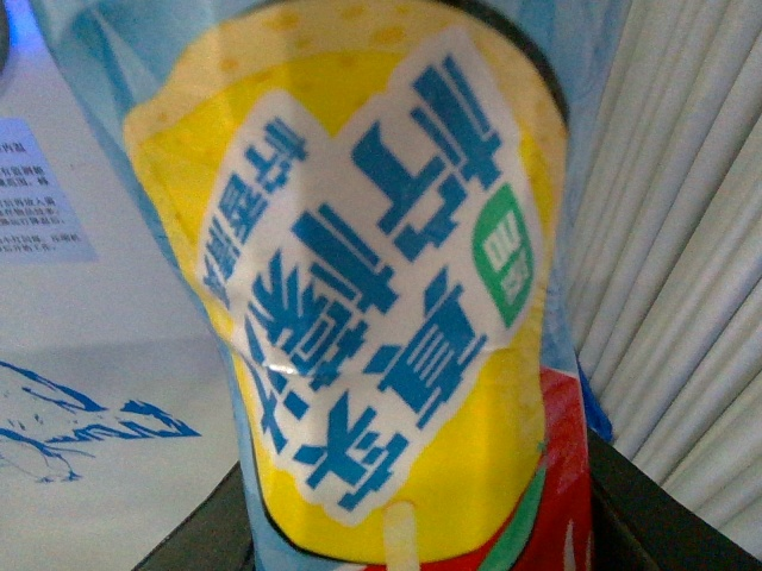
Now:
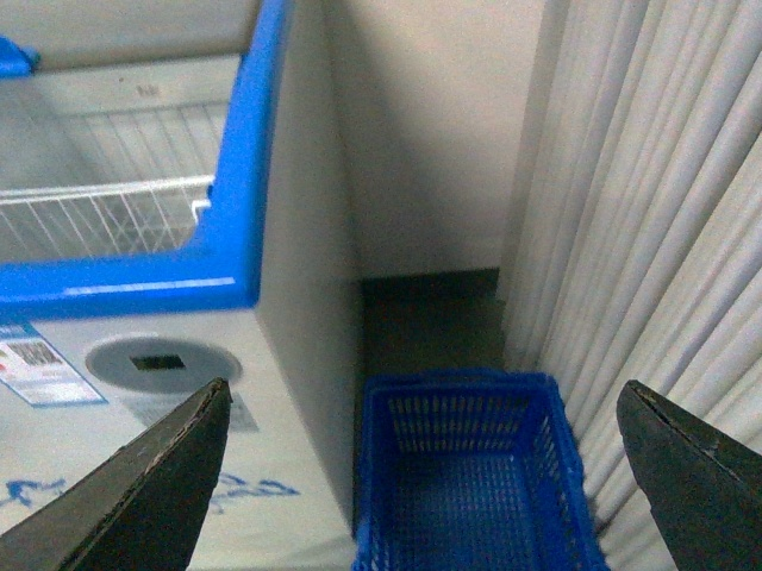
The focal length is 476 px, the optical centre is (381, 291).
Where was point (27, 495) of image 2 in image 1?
out of view
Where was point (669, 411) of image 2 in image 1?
on the gripper
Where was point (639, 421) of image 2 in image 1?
on the gripper
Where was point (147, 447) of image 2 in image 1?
on the gripper
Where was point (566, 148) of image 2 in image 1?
hidden
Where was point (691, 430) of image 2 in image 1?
on the gripper
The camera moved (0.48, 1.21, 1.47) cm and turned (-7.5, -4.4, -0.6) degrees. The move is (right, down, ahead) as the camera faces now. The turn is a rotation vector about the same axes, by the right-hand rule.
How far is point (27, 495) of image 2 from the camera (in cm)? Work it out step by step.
Same point in image 1: out of view, so can't triangulate
Estimated depth ~ 58.3 cm
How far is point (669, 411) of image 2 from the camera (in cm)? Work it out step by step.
Same point in image 1: it moves with the camera, so can't triangulate
Estimated depth ~ 8.7 cm
